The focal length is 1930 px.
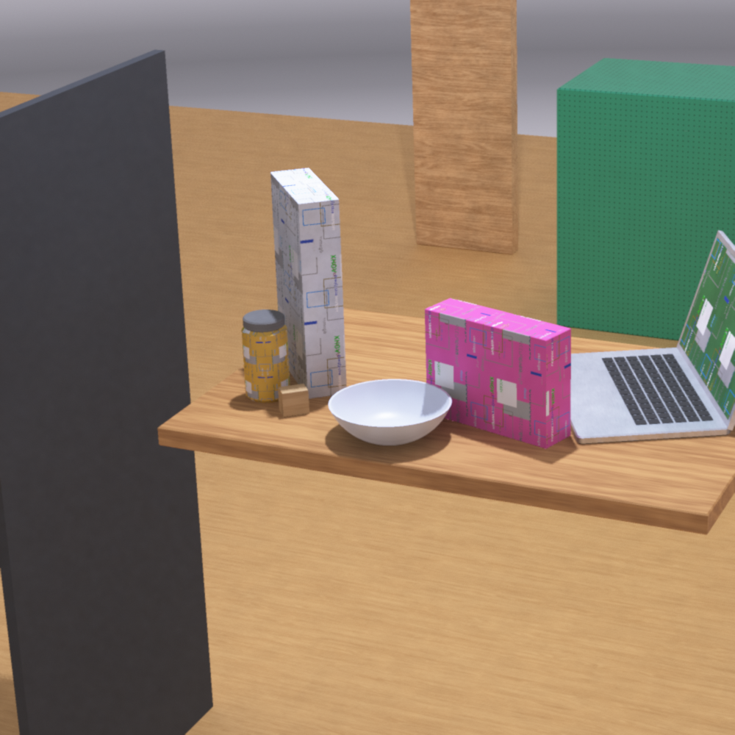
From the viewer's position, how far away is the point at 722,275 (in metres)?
2.880

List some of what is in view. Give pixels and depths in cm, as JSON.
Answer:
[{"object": "laptop", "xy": [666, 377], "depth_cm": 290.0}, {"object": "bowl", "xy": [390, 410], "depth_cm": 281.6}]

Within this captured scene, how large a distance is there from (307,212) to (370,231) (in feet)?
12.249

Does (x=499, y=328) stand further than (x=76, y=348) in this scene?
No

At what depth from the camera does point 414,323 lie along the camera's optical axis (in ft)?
10.460

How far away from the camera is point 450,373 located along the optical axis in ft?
9.116

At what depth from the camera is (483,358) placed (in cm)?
272.7

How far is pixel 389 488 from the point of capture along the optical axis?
461.6 centimetres

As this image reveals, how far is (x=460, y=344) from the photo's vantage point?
2.748 m

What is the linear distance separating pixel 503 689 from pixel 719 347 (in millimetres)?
1160

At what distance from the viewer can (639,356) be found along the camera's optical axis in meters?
2.982

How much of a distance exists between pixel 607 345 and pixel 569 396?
1.217ft

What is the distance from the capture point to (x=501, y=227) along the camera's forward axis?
621.0 cm

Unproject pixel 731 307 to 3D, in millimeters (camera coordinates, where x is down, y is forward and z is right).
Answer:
(-87, 2811, 530)

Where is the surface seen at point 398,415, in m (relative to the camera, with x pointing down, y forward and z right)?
(0.070, 2.810, 0.045)

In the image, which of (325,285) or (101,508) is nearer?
(325,285)

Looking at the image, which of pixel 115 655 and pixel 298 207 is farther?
pixel 115 655

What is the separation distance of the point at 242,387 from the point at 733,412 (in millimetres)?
744
